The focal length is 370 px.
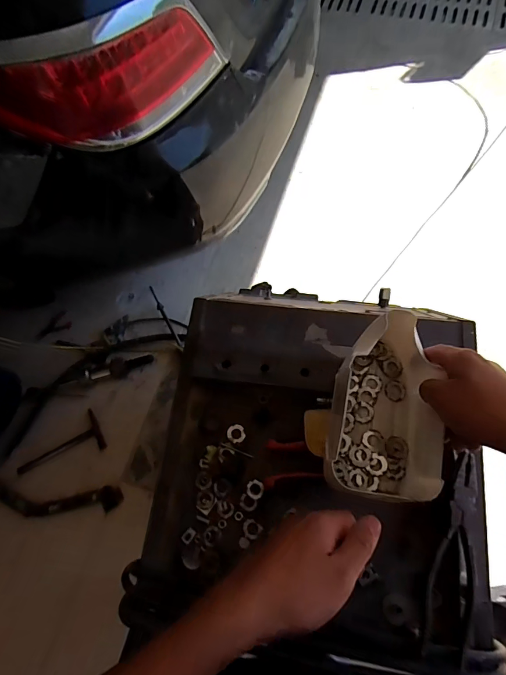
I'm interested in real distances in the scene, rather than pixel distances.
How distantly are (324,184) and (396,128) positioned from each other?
53.8 centimetres

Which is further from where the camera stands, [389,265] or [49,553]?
[389,265]

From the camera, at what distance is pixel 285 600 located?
0.795 ft

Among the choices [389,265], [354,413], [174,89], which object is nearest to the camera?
[354,413]

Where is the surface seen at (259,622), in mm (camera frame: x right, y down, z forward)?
(4, 182, 239)

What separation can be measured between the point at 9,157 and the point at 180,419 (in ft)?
2.381

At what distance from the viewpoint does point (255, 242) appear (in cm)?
164.7

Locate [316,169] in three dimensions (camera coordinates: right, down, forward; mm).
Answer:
(305, -807, 1785)

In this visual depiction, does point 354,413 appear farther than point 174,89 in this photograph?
No

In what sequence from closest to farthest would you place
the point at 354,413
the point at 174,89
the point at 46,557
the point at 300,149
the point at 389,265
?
the point at 354,413
the point at 174,89
the point at 46,557
the point at 389,265
the point at 300,149

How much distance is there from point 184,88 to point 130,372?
3.235ft

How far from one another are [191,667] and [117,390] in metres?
1.301

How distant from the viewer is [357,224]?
67.39 inches

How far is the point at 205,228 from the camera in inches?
48.62

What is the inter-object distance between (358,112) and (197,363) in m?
1.983

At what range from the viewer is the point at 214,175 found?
1.184m

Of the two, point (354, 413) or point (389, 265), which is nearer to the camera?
point (354, 413)

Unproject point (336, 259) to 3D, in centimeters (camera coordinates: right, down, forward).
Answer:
(36.9, -34.3, 164.5)

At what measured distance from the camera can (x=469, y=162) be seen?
176.4 cm

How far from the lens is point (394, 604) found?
0.394 meters

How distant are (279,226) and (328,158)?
0.476 meters

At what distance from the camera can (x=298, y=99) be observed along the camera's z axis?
1.358m

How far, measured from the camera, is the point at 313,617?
0.241 metres
